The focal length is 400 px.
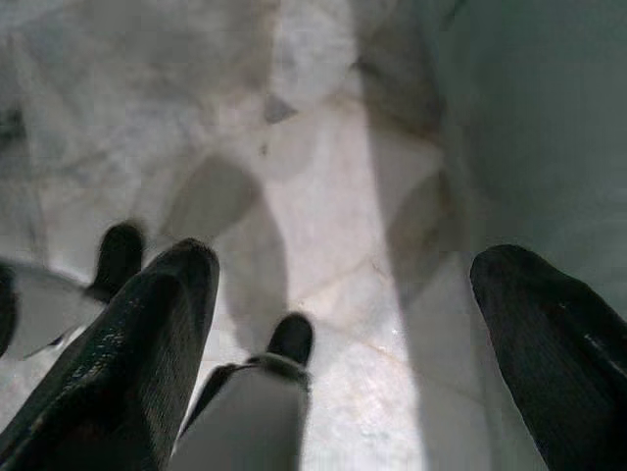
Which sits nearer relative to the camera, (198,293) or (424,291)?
(198,293)

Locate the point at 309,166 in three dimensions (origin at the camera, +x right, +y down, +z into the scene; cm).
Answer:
(-0.8, -10.3, 64.2)

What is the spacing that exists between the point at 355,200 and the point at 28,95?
57.3 centimetres

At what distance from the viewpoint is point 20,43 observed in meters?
0.670

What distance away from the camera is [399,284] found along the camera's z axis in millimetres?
626

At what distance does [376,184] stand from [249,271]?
0.808 feet

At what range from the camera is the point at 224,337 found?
63.7 cm

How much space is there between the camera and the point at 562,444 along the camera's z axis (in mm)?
70

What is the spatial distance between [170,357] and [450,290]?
60.4cm

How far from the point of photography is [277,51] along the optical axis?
65.2 centimetres

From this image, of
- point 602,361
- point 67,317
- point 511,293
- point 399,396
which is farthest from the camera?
point 399,396

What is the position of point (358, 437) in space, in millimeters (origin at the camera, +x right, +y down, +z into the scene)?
(69, 323, 620)

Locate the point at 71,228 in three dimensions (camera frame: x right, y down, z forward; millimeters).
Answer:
(-401, -4, 653)

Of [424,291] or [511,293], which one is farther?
[424,291]

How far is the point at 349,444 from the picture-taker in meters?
0.622

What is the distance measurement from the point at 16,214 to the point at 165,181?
25.7 cm

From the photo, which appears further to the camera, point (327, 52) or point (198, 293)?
point (327, 52)

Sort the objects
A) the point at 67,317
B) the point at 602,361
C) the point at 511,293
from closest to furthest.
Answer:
1. the point at 602,361
2. the point at 511,293
3. the point at 67,317

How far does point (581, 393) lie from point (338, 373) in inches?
23.45

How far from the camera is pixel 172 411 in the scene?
7.3 cm

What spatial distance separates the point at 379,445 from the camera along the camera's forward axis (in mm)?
615

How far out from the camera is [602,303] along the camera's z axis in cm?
7.0

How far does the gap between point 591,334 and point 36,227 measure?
77.7cm
